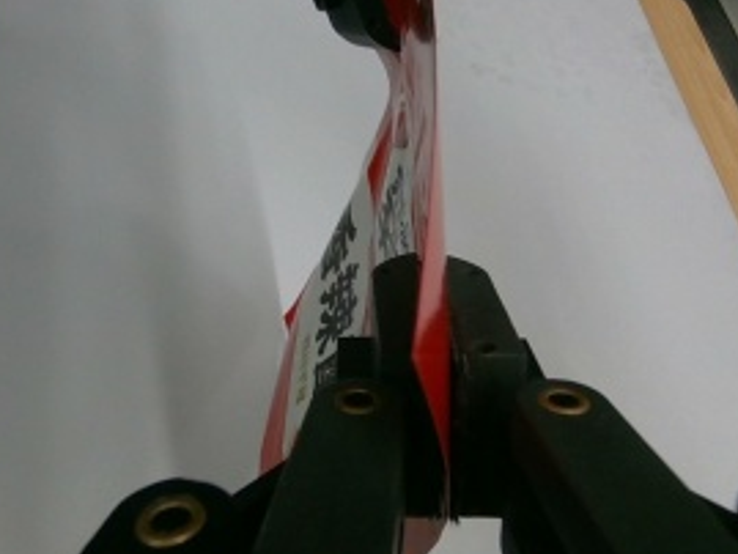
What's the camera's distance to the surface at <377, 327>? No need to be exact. 89 millimetres
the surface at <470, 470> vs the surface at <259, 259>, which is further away The surface at <259, 259>
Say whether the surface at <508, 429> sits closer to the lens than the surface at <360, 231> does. Yep
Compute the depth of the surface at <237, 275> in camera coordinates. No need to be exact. 319 millimetres
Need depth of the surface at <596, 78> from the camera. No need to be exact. 459 millimetres
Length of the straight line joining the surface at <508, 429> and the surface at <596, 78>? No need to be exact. 451 millimetres
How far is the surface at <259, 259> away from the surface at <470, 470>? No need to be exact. 261 millimetres
